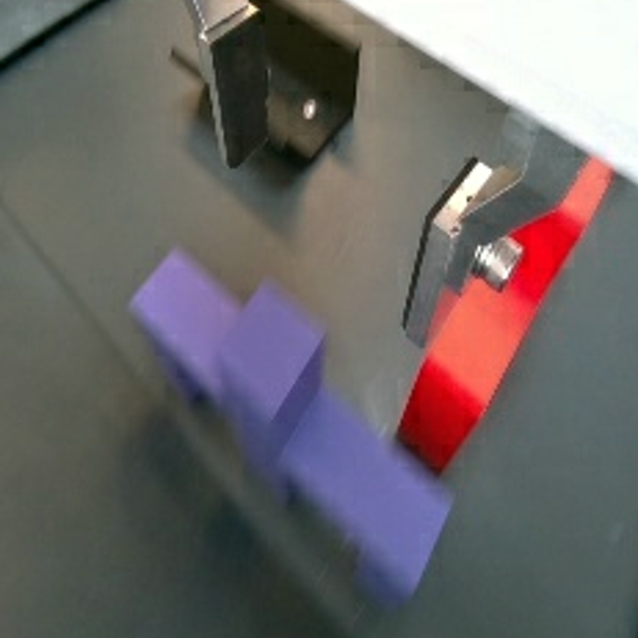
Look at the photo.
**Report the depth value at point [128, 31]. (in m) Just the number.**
0.404

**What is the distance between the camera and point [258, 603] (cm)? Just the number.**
19.4

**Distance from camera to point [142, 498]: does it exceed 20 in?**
no

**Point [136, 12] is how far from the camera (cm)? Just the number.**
41.7

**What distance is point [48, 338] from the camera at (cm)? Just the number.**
23.7

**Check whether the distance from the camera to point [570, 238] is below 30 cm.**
yes

